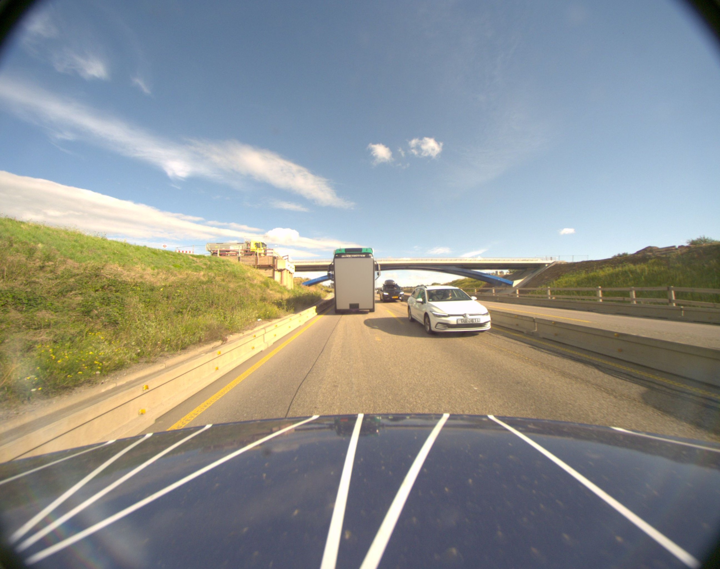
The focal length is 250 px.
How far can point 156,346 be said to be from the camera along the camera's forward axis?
5629 millimetres

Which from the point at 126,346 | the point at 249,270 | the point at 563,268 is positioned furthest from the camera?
the point at 563,268

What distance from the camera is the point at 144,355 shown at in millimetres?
5294

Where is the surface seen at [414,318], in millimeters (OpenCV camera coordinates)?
(1951, 1126, 9262)

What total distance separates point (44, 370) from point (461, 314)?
9.40m

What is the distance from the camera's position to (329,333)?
30.0ft

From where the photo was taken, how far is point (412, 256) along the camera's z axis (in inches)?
2588

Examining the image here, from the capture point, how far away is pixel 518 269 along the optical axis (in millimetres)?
79209

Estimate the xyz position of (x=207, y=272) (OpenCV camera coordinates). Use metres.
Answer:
(-14.54, -1.45, 23.94)

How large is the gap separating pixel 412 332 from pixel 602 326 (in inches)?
260

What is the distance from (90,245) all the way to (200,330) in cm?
1644

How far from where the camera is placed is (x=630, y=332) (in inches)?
299

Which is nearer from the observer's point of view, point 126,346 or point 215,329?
point 126,346

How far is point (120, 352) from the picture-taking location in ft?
16.6

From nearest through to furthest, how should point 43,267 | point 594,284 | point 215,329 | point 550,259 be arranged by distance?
point 215,329
point 43,267
point 594,284
point 550,259

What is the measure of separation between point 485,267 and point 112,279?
78.9 meters

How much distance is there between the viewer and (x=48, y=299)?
8.83m

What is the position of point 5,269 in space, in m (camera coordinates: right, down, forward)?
(-11.78, -0.59, 8.36)

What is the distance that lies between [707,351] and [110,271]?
2352 cm

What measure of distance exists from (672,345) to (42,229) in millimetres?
28240

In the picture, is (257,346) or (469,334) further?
(469,334)

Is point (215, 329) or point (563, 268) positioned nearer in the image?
point (215, 329)

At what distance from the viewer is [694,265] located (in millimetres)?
35905
